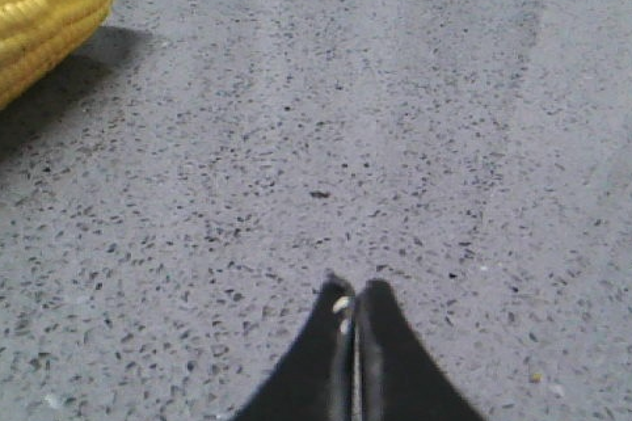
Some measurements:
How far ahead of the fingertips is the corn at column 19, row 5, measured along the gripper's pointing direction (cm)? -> roughly 11.1 cm
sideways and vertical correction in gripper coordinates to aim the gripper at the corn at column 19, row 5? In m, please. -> left by 0.107 m; up by 0.042 m
